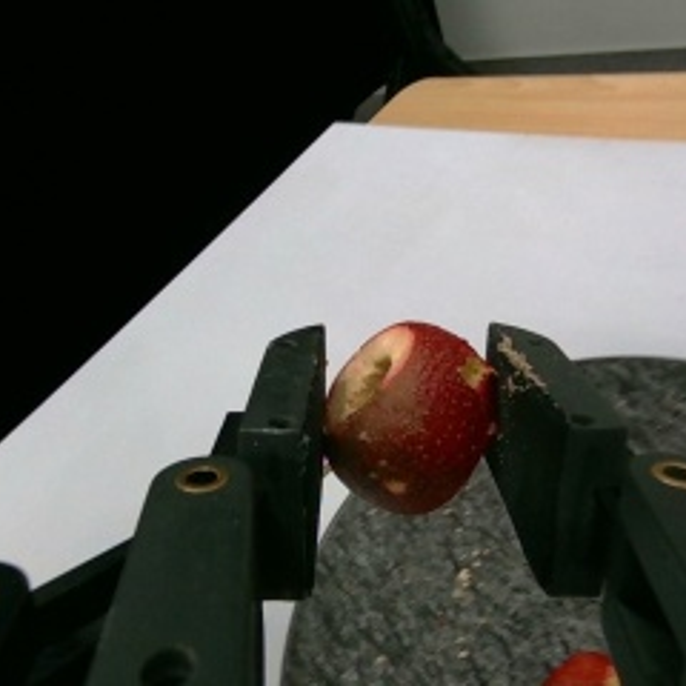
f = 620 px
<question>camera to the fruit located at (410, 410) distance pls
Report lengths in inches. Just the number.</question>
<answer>3.7</answer>
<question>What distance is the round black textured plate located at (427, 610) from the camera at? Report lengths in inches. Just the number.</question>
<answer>8.6</answer>
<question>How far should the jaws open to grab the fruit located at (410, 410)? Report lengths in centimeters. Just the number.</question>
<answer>2.6</answer>
